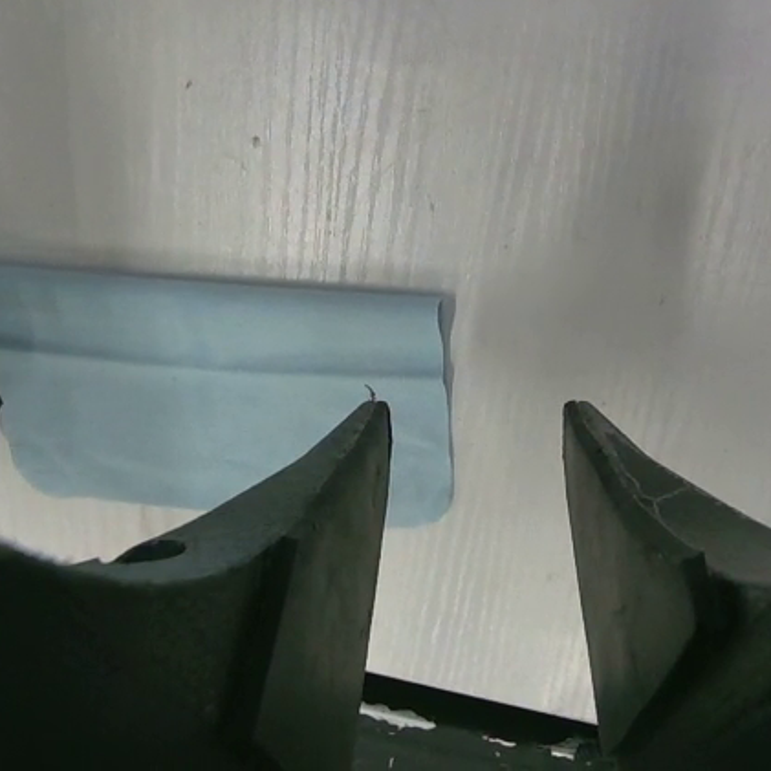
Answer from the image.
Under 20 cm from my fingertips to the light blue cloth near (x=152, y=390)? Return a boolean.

true

